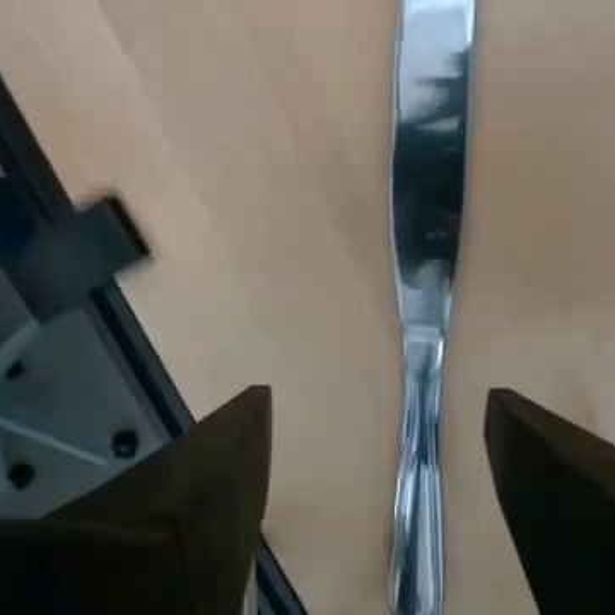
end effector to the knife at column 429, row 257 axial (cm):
4.8
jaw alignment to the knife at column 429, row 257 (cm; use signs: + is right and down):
[1.6, -1.7]
